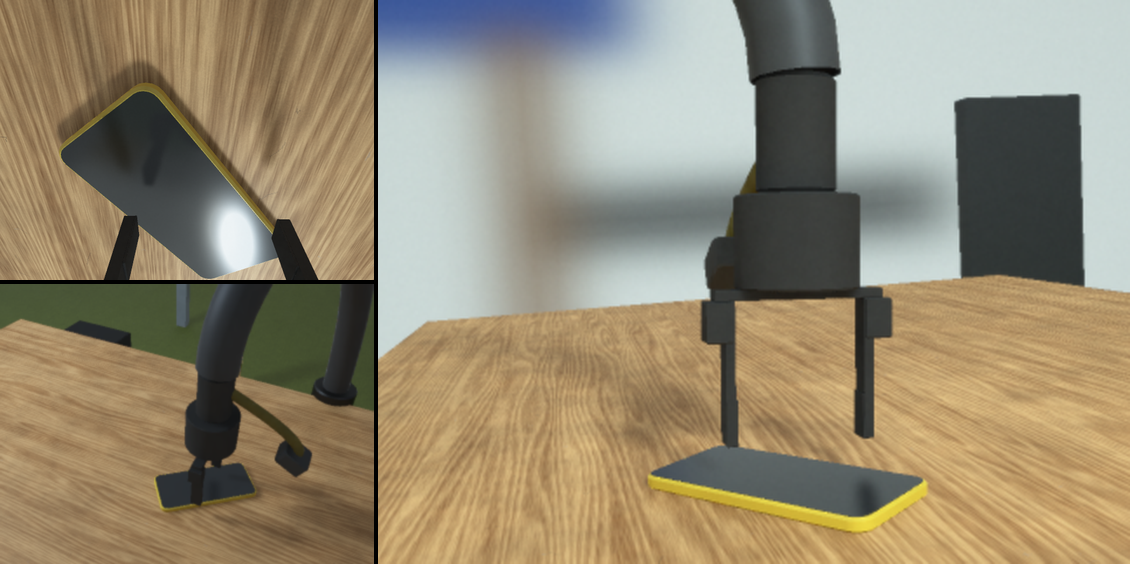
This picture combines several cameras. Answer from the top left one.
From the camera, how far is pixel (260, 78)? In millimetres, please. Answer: 109 mm
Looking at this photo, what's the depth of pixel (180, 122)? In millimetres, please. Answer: 115 mm
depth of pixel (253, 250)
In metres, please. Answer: 0.163 m
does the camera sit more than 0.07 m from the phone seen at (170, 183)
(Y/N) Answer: Y
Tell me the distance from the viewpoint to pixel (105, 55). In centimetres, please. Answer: 10.9 cm
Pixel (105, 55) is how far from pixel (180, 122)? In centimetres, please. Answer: 4.7 cm
